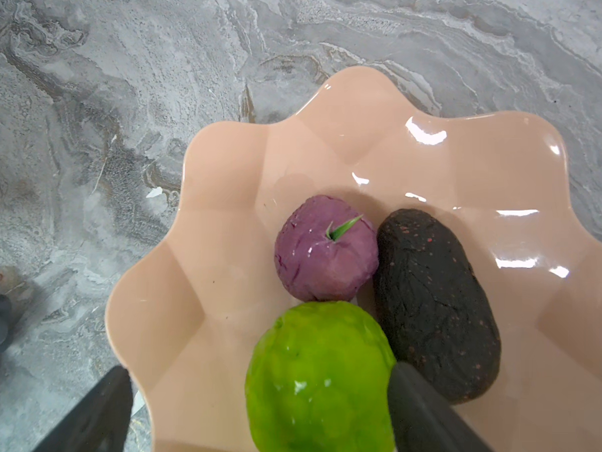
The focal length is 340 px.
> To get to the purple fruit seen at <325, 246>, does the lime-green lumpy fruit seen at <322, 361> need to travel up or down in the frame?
up
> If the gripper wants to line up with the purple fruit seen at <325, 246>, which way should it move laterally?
right
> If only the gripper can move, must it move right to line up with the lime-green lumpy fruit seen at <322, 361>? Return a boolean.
true
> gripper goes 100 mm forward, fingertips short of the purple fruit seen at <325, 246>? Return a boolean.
false
